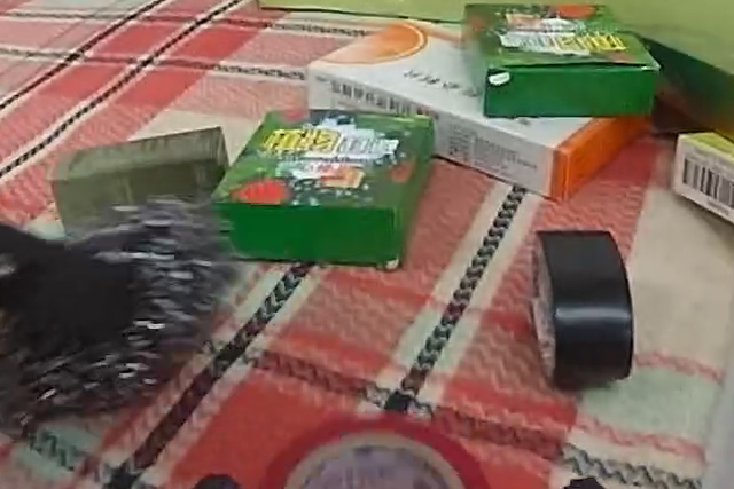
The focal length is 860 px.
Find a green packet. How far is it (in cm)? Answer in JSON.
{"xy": [538, 57], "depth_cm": 27.9}
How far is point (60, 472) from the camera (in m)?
0.195
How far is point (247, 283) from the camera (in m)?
0.253
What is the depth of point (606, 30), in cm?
30.0
